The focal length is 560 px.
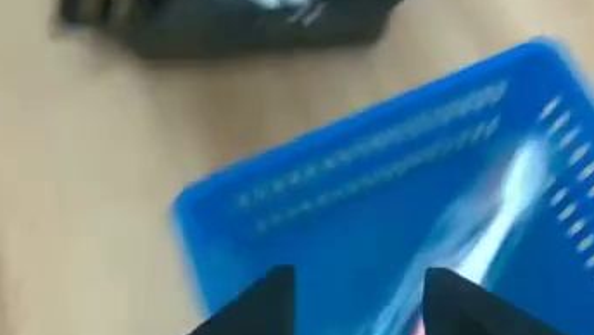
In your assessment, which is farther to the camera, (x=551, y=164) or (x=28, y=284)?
(x=28, y=284)

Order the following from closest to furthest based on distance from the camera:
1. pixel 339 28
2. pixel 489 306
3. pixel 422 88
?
pixel 489 306, pixel 422 88, pixel 339 28

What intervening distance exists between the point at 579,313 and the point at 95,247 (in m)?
0.212

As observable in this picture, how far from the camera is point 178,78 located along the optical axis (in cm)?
28.8

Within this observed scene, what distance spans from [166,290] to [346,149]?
0.105 m

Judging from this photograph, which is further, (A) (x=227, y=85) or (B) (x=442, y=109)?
(A) (x=227, y=85)

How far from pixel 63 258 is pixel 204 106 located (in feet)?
0.322

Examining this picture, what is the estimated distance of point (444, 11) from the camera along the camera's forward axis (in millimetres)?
280

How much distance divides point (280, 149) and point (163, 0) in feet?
0.479

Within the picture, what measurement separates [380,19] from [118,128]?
0.454 feet

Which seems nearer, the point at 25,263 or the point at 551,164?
the point at 551,164

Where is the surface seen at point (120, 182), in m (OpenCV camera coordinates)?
(-0.085, 0.007, 0.272)

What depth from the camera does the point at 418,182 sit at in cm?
24.6

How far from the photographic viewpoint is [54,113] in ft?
0.958

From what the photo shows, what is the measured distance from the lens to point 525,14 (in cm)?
27.4

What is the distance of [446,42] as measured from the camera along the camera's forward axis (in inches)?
10.79

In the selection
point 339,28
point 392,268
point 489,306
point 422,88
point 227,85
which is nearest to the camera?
point 489,306

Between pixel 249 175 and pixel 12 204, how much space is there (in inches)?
5.61

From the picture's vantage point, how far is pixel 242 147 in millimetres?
269

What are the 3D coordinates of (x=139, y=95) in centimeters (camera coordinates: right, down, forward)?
(-8.0, -3.6, 28.8)

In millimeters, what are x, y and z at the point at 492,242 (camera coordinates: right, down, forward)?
(68, 26, 190)

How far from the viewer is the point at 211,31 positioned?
25.7 cm

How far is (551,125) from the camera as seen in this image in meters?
0.211
